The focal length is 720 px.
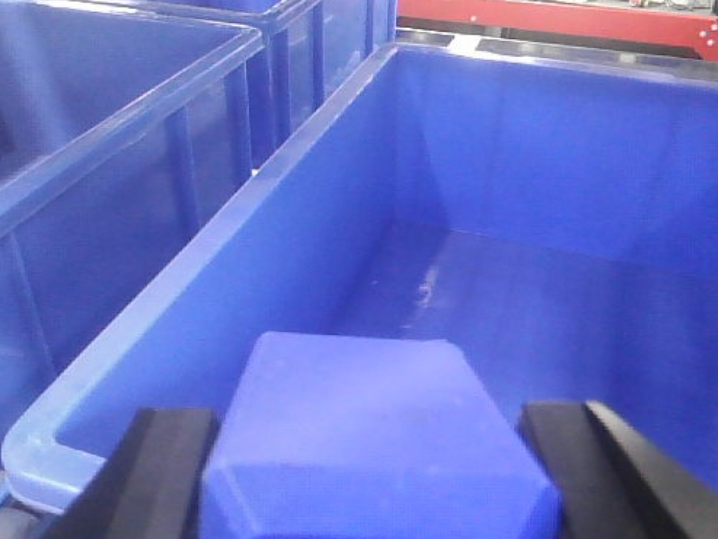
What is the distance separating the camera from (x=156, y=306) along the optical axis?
32.7 centimetres

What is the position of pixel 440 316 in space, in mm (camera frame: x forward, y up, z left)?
(576, -38, -66)

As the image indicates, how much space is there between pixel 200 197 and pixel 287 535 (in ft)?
1.820

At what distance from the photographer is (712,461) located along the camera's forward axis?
46.6 centimetres

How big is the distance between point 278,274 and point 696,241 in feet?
1.223

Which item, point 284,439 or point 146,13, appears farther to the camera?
point 146,13

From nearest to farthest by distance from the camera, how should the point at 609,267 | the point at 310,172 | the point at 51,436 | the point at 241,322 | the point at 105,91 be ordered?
the point at 51,436, the point at 241,322, the point at 310,172, the point at 609,267, the point at 105,91

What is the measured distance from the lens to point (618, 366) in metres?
0.534

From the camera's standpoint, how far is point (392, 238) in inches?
26.06

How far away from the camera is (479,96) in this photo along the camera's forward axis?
60.0cm

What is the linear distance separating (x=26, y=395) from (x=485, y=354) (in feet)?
1.032

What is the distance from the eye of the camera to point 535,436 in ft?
0.322

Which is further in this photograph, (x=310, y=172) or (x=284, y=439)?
(x=310, y=172)

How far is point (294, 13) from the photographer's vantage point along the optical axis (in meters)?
0.695

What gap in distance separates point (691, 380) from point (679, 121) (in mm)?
200

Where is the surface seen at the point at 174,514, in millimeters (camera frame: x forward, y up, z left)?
(82, -28, 21)

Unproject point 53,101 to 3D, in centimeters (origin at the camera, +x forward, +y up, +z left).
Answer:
(75.3, 17.4, 31.6)

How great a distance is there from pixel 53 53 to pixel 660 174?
0.582 metres

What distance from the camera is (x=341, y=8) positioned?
2.711 feet

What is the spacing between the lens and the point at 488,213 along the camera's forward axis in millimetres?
653

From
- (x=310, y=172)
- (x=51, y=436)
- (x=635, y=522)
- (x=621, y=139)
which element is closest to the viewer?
(x=635, y=522)

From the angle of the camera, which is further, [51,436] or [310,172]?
[310,172]

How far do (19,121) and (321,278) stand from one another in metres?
0.459
